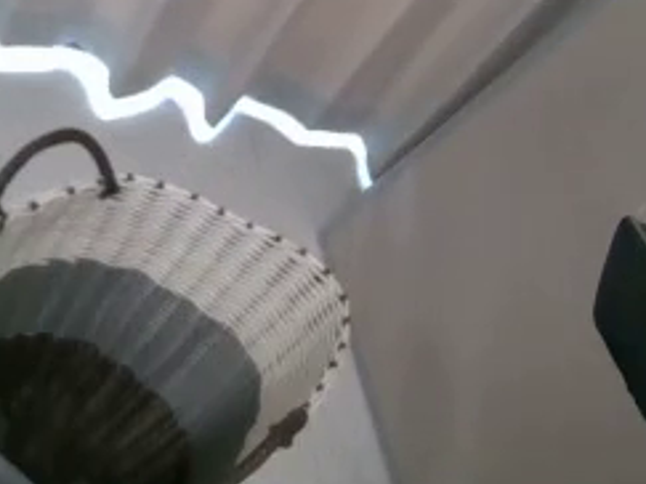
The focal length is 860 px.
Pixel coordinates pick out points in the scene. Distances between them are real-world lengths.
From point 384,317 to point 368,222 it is 0.2 meters.
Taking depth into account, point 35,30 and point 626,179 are 1.0 meters apart.
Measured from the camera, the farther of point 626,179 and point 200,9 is point 200,9.
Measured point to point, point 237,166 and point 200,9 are 0.3 meters apart.
